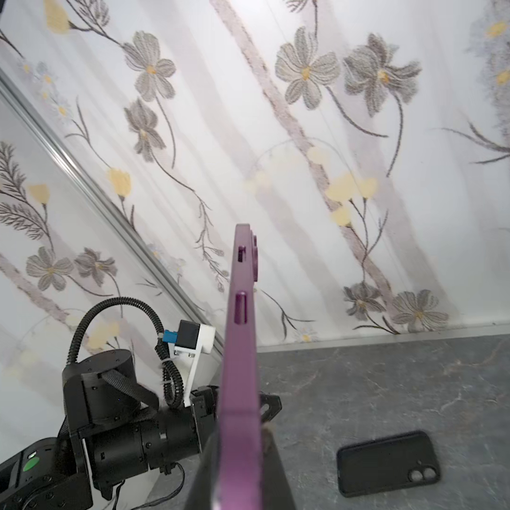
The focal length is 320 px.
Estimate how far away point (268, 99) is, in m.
0.540
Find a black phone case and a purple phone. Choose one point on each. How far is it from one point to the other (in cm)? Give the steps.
Black phone case: at (388, 461), depth ≈ 49.9 cm
Purple phone: at (243, 302), depth ≈ 10.8 cm
Offset across the image ≈ 35.6 cm
Depth offset = 49.9 − 10.8 = 39.1 cm
Distance = √(offset across the image² + depth offset²) = √(35.6² + 39.1²) = 52.9 cm
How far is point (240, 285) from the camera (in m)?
0.114
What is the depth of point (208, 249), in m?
0.824
